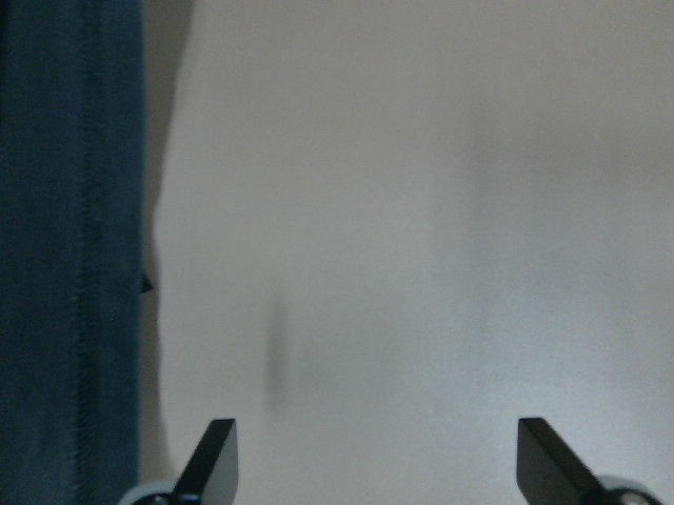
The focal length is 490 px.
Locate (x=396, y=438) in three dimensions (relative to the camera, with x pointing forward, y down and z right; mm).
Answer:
(204, 79, 24)

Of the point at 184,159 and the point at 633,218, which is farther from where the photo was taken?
the point at 633,218

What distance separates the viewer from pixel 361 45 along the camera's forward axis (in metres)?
0.224

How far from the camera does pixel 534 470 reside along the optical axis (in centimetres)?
12.9

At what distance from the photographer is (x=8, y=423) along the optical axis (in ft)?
0.559

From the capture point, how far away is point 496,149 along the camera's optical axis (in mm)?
230

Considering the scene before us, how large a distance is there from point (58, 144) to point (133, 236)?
4.4 centimetres

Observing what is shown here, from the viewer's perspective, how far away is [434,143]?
0.223 m

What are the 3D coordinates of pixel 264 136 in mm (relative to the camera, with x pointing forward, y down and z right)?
(208, -49, -31)

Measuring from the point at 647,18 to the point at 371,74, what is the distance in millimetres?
169

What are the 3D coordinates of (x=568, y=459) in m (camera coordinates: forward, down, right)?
(0.119, 0.051, 0.057)

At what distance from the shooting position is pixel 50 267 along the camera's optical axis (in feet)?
0.587

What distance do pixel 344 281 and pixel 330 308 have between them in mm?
13

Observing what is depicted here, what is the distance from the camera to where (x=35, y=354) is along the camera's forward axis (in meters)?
0.175

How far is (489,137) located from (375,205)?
0.213 ft

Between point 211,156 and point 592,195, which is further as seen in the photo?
point 592,195

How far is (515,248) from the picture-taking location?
22.7cm

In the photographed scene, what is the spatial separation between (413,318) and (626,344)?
0.346 ft

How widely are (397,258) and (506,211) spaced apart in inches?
2.21

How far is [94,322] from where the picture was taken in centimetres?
18.3
